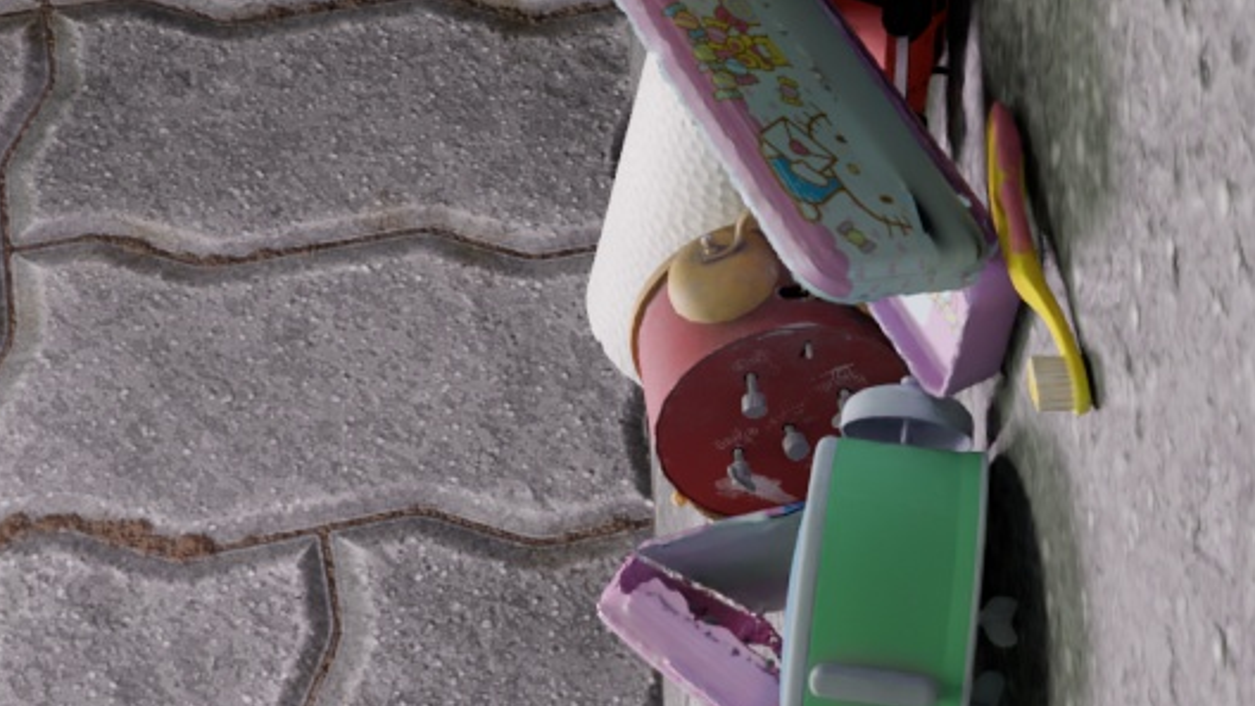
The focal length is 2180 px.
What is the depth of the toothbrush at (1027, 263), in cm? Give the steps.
Edge pixels: (998, 101), (1067, 413)
Actual size across the view ~ 9.7 cm
Size in pixels = sqrt((1067 - 998)**2 + (413 - 101)**2) = 320 px
Distance from the camera = focal length * actual size / size in pixels = 2180 * 9.7 / 320 = 66.1 cm
